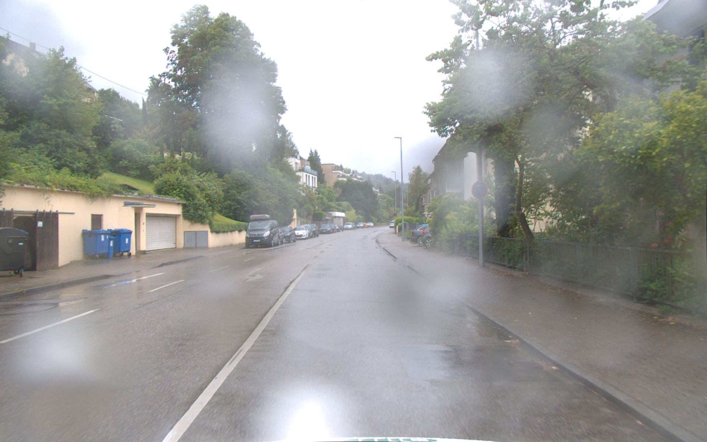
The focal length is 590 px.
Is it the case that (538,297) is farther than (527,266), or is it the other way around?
(527,266)

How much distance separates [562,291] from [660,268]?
311cm

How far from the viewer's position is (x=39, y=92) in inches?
1131

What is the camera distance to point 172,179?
40335 millimetres

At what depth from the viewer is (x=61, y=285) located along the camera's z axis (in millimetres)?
16967

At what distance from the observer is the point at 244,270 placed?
64.7ft

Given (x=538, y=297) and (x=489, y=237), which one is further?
(x=489, y=237)

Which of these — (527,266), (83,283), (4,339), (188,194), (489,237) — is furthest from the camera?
(188,194)

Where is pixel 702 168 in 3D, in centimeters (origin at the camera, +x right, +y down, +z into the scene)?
(533, -73, 923)

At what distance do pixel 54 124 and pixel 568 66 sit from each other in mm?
25918

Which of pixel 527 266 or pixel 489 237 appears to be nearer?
pixel 527 266

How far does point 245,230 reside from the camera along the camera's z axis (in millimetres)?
52631

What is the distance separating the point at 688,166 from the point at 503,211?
13.3 m

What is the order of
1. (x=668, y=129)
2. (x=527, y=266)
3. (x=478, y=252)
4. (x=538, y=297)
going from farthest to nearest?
(x=478, y=252)
(x=527, y=266)
(x=538, y=297)
(x=668, y=129)

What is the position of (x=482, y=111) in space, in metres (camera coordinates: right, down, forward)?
(3.01, -2.46, 14.53)

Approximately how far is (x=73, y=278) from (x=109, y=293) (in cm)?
496

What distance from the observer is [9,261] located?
17922mm

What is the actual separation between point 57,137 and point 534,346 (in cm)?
2730

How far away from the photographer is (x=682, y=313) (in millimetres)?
8792

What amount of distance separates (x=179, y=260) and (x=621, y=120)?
22838 millimetres

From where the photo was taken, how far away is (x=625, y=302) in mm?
10591

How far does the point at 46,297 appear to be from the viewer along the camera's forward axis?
14.5 metres

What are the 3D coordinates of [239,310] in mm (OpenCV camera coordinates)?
(-2145, 1593, 10650)
